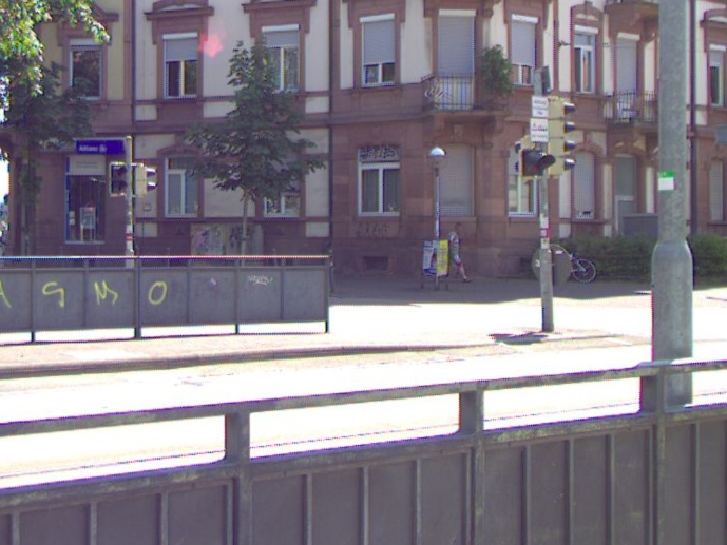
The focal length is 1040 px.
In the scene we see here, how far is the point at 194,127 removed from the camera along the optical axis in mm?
29156

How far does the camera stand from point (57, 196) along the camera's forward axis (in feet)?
109

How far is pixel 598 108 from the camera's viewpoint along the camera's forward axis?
34948 mm

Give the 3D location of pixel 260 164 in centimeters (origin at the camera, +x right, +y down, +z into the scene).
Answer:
(-283, -279, 2819)

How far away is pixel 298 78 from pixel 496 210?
7.07 meters

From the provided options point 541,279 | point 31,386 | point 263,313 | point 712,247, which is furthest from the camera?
point 712,247

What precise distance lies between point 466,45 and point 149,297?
2030 cm

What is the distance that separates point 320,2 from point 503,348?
69.3 ft

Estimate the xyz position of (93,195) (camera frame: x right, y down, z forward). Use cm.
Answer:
(-1097, -298, 4123)

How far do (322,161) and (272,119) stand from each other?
3805 mm

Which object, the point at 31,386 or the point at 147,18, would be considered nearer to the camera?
the point at 31,386

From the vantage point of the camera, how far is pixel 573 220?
113 ft

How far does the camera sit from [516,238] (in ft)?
106

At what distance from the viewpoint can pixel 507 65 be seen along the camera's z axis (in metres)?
32.4

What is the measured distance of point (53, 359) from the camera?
10.1m

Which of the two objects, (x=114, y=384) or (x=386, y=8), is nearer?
(x=114, y=384)

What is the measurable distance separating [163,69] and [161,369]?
26.1 metres

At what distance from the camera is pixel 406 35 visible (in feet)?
101

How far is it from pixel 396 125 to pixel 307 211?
12.4 ft

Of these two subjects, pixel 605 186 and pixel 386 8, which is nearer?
pixel 386 8

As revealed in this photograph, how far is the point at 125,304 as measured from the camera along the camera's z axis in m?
12.8

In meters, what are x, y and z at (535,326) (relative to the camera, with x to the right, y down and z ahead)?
(2.29, 0.70, 15.17)

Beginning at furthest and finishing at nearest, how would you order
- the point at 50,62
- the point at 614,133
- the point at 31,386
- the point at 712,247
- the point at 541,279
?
the point at 614,133
the point at 712,247
the point at 50,62
the point at 541,279
the point at 31,386
